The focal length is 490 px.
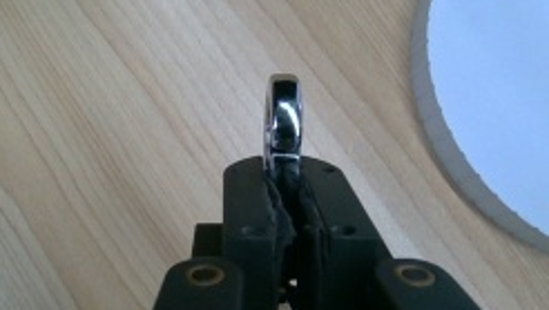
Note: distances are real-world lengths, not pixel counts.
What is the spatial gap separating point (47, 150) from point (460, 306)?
0.541 ft

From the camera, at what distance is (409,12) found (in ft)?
0.740

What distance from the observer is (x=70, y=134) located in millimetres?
187

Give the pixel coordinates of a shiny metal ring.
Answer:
(284, 126)

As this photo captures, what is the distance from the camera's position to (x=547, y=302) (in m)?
0.204

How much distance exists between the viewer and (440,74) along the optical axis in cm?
20.5

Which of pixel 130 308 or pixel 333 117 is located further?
pixel 333 117

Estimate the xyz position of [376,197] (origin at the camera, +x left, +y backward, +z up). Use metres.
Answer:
(-0.041, -0.202, -0.018)

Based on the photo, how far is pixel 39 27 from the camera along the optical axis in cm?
19.5

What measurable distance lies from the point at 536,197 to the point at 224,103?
5.12 inches

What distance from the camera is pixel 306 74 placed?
210mm

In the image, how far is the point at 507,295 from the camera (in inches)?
7.94

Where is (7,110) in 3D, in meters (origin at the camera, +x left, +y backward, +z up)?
(0.106, -0.185, 0.018)

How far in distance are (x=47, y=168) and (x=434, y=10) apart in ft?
0.564

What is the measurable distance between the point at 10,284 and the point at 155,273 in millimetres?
53

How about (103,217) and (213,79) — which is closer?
(103,217)

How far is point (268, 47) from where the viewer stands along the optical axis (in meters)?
0.210

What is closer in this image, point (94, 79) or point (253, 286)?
point (253, 286)
